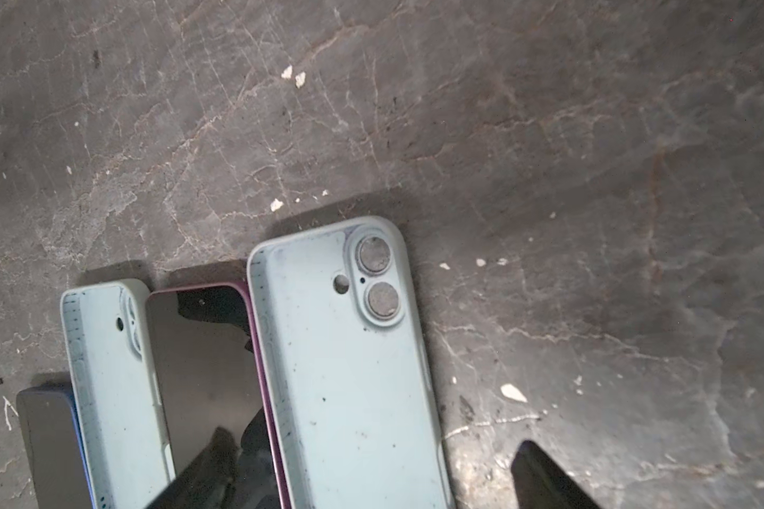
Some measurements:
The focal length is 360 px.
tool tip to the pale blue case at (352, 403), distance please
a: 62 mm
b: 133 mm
a
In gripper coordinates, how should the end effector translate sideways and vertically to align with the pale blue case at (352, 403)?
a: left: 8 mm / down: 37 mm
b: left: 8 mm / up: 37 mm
a
